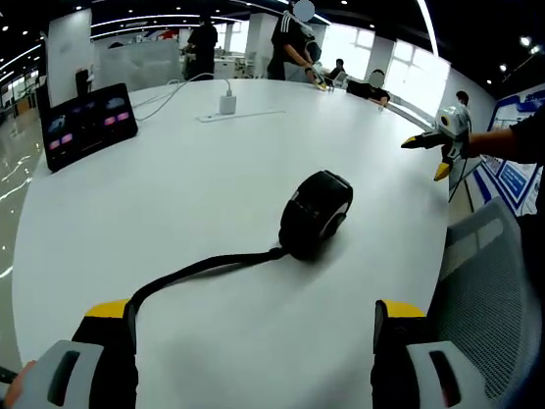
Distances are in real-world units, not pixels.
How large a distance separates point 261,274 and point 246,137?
1.062 ft

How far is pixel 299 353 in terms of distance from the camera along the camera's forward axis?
0.148m

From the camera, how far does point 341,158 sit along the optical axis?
0.456 metres

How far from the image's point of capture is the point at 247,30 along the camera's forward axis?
4.407m

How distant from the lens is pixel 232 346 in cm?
14.3

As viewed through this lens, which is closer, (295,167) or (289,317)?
(289,317)

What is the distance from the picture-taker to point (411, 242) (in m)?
0.289

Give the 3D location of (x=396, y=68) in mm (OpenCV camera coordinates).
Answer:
(3251, -3517, 3786)

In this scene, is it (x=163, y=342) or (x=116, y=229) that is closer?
(x=163, y=342)

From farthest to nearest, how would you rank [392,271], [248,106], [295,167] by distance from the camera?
[248,106] → [295,167] → [392,271]

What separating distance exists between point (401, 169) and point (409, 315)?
55.1cm

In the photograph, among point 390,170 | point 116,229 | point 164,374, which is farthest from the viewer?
point 390,170

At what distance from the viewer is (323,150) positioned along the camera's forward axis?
0.465 meters

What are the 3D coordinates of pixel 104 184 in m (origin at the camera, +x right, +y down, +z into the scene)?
(-0.269, -0.033, 0.252)

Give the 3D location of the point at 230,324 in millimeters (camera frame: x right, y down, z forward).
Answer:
(-36, 106, 159)

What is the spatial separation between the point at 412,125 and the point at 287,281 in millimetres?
1769

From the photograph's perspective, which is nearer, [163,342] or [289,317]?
[163,342]

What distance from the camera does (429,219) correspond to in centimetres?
35.3

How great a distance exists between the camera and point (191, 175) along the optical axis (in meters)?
0.306

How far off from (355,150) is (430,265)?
0.355 m

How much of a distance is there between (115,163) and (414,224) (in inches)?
22.48

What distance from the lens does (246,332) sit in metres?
0.156

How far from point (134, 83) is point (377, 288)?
1.200 metres
